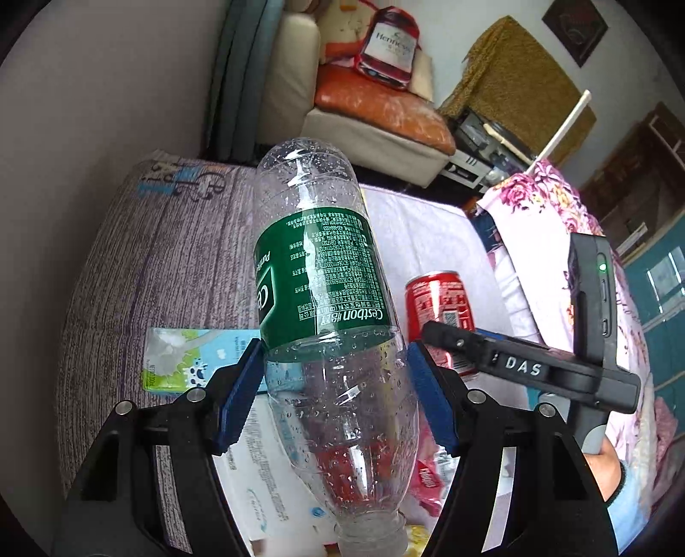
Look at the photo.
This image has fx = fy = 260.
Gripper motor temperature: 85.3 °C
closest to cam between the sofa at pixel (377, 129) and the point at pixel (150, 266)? the point at pixel (150, 266)
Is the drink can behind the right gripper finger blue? No, the can is red.
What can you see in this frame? I can see a plastic bottle with a label, a drink can, a blue and green packet, a white packet, a Hennessy-labelled item on a seat, floral fabric, a hand and the black gripper.
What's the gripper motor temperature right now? The gripper motor is at 85.3 °C.
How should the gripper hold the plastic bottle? Gently, so the thin plastic doesn't crush.
